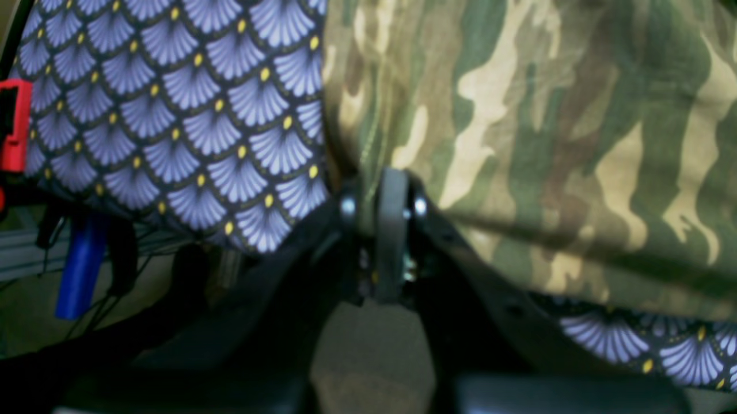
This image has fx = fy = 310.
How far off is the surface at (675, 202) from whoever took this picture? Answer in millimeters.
~115 mm.
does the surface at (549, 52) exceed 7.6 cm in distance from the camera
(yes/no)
Yes.
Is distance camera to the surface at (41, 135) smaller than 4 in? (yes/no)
No.
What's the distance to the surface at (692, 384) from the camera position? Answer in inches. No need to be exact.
~5 in.
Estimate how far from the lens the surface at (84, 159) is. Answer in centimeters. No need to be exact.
~17 cm.
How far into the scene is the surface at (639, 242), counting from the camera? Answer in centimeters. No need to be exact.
~11 cm.
